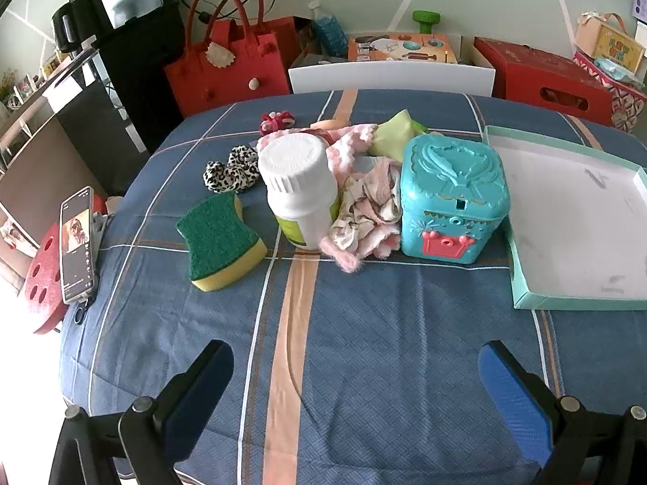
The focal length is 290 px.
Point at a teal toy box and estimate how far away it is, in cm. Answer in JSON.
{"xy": [453, 186], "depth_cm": 18.9}
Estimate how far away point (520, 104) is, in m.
0.419
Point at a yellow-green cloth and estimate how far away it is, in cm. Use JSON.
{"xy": [393, 135], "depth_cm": 29.4}
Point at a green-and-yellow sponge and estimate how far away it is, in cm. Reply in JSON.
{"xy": [224, 247], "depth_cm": 24.9}
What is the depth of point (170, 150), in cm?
41.4
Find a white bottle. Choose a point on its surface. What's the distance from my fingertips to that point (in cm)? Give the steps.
Where the fingertips would meet: at (354, 335), depth ≈ 13.1 cm
White bottle: at (302, 188), depth ≈ 20.7 cm
Ahead = object depth - fingertip depth = 20.7 - 13.1 = 7.6 cm
Right of the fingertips ≈ -3.8 cm
Down from the fingertips ≈ -8.8 cm
Straight-line distance = sqrt(ahead^2 + right^2 + down^2) = sqrt(7.6^2 + (-3.8)^2 + (-8.8)^2) = 12.2 cm
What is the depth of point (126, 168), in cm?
66.1
